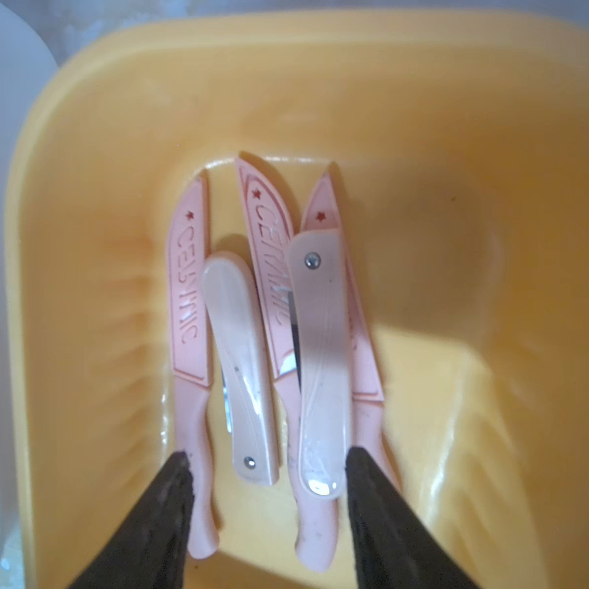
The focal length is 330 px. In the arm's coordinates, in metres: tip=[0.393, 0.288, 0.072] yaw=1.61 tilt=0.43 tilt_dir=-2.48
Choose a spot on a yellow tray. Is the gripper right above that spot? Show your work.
Yellow tray: pixel (401, 51)
Spot straight below the gripper: (295, 398)
Offset right in the picture ~ 0.031 m
Offset up in the picture ~ 0.103 m
Picture right, in the arm's axes = (cos(yaw), sin(yaw)) = (cos(1.61), sin(1.61)) = (-0.039, 0.999)
Picture up, in the arm's axes = (-sin(yaw), cos(yaw)) = (-0.999, -0.039)
Move = offset right * picture right + offset up * picture up = 0.031 * (-0.039, 0.999) + 0.103 * (-0.999, -0.039) = (-0.104, 0.027) m
New position = tip + move = (0.393, 0.288) + (-0.104, 0.027) = (0.289, 0.315) m
Length of the move = sqrt((-0.104)**2 + 0.027**2) = 0.107 m
Lined up (within 0.02 m)? 0.107 >= 0.02, so no
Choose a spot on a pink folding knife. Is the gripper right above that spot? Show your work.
Pink folding knife: pixel (319, 356)
Spot straight below the gripper: (295, 398)
Offset right in the picture ~ 0.010 m
Offset up in the picture ~ 0.020 m
Picture right, in the arm's axes = (cos(yaw), sin(yaw)) = (cos(1.61), sin(1.61)) = (-0.039, 0.999)
Picture up, in the arm's axes = (-sin(yaw), cos(yaw)) = (-0.999, -0.039)
Move = offset right * picture right + offset up * picture up = 0.010 * (-0.039, 0.999) + 0.020 * (-0.999, -0.039) = (-0.020, 0.009) m
New position = tip + move = (0.393, 0.288) + (-0.020, 0.009) = (0.373, 0.297) m
Length of the move = sqrt((-0.020)**2 + 0.009**2) = 0.022 m
Lined up (within 0.02 m)? 0.022 >= 0.02, so no
